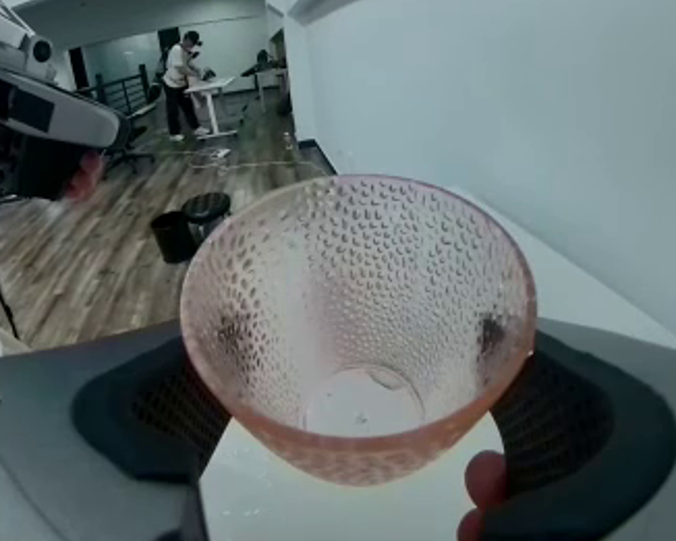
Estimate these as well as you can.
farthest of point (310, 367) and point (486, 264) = point (310, 367)
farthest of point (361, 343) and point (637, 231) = point (637, 231)
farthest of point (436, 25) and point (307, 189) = point (436, 25)
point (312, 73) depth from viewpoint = 265.2 centimeters
